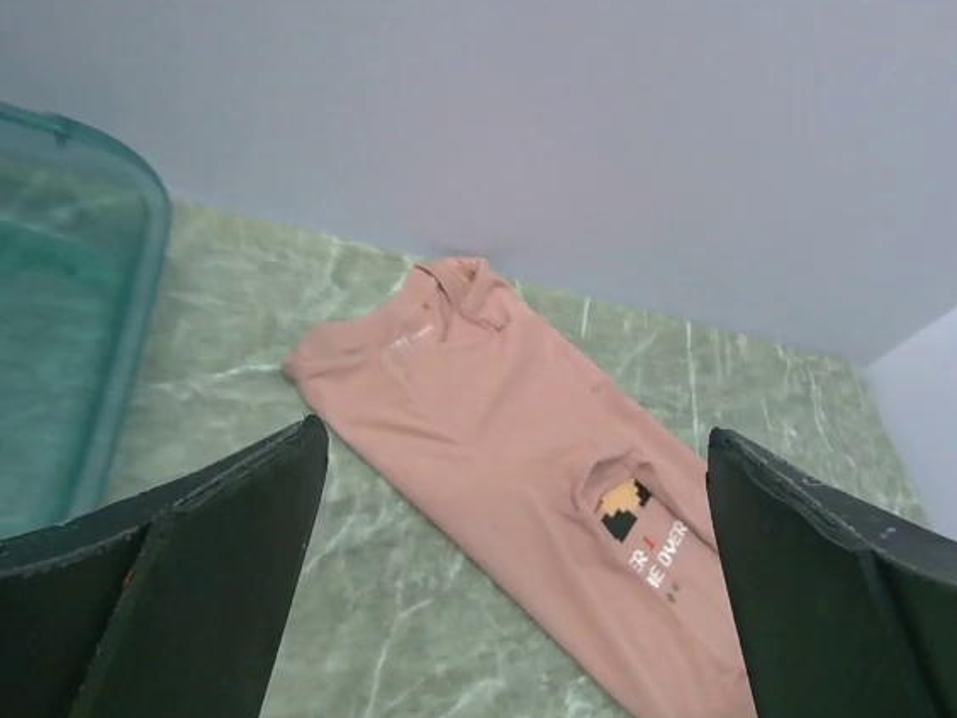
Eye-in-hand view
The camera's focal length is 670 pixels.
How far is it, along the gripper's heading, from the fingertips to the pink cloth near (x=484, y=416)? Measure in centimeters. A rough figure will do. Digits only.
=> 26
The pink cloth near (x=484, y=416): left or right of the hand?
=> left
